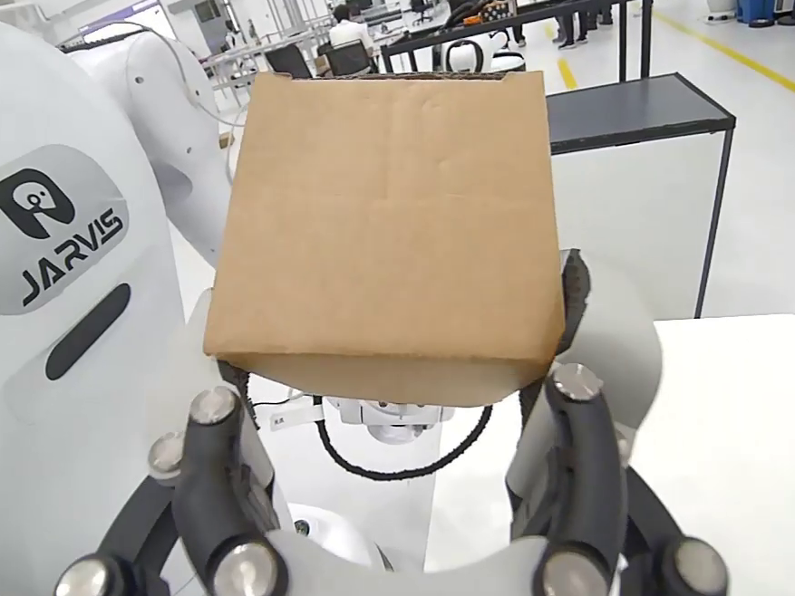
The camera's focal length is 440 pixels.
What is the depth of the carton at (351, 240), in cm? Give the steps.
Real size ≈ 7.8 cm
Edge pixels: (223, 242), (557, 239)
Apparent size = √((557 - 223)² + (242 - 239)²) = 334 px
Depth = focal length × real size / apparent size = 440 × 7.8 / 334 = 10.3 cm
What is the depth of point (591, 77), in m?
3.731
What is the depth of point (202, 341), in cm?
9.8
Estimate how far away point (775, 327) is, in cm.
69.7
